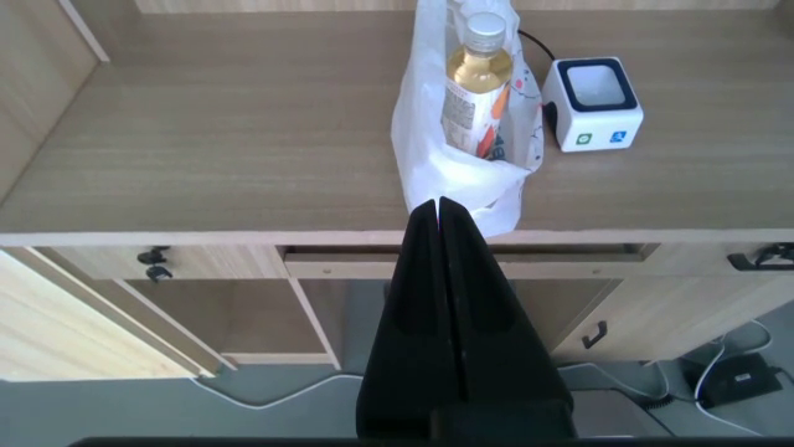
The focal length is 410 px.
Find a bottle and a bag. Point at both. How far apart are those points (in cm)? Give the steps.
Bottle: pixel (480, 62), depth ≈ 42.0 cm
Bag: pixel (480, 181), depth ≈ 38.9 cm
Offset across the image ≈ 12.6 cm
Depth offset = 42.0 - 38.9 = 3.1 cm
Total distance = √(offset across the image² + depth offset²) = √(12.6² + 3.1²) = 13.0 cm
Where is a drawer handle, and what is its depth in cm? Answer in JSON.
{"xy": [588, 342], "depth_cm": 84.3}
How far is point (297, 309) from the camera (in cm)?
111.6
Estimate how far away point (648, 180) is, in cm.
53.3
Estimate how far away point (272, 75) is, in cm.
65.7
